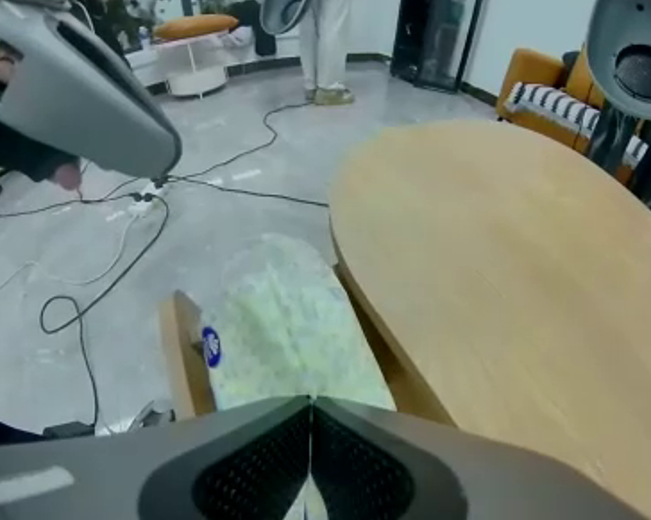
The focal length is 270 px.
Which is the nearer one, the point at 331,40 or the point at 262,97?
the point at 331,40

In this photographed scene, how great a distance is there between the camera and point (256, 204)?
3.010 feet

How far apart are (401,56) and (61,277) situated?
273.6cm

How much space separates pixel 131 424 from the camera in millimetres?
455

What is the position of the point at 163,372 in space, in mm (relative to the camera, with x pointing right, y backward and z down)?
(-375, -540, 262)

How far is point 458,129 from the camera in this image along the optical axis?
34.7 cm

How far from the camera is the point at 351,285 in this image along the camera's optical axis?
18.0cm

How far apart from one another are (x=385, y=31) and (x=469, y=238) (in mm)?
3175

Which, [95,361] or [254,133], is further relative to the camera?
[254,133]

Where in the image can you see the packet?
(283,322)

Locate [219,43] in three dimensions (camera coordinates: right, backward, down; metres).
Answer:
(-0.878, -1.835, -1.838)

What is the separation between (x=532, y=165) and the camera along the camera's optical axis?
0.30 m

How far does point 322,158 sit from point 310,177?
6.36 inches

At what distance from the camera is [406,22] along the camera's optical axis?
1.77 m

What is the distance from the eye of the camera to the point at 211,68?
1651 mm

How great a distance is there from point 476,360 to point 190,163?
1.30m

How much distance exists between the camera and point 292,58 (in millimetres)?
2220

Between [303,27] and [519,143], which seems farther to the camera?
[303,27]
